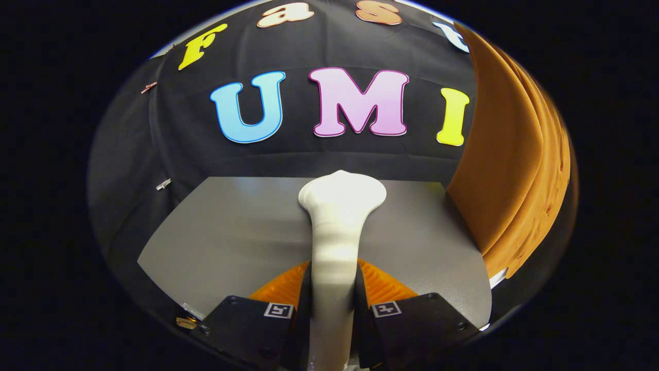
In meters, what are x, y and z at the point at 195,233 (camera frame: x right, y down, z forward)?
(-0.217, 0.075, 0.191)

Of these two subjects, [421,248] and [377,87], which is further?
[377,87]

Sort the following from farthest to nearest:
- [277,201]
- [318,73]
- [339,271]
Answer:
1. [318,73]
2. [277,201]
3. [339,271]

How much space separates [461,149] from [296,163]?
2.414 feet

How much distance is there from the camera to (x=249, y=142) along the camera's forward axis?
587mm

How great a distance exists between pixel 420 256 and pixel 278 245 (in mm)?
167

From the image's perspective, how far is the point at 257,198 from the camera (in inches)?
10.37

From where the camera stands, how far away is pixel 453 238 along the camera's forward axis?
0.174m

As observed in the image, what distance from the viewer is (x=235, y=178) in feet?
1.067

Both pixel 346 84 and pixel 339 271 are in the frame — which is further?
pixel 346 84

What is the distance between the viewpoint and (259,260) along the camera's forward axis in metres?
0.165

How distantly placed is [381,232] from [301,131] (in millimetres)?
512

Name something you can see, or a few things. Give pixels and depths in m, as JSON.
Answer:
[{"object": "grey table", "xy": [231, 232], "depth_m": 0.200}]

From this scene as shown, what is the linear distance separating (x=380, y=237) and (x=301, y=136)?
1.696 ft

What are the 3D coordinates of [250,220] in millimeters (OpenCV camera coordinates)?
(-120, 46, 221)

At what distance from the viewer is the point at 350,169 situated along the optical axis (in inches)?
26.33

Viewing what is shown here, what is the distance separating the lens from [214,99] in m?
0.445

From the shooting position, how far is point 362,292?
8.8 centimetres
